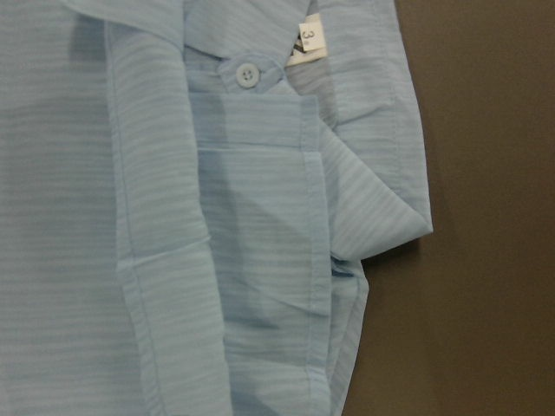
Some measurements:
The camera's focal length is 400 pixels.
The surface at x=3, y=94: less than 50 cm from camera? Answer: yes
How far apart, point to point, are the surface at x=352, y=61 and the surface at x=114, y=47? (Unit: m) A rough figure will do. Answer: 0.12 m
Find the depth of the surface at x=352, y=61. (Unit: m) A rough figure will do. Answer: 0.21 m
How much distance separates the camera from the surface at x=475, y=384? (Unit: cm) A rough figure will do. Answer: 20 cm
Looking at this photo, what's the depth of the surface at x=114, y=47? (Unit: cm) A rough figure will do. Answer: 20 cm
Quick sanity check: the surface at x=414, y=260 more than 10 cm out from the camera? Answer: yes
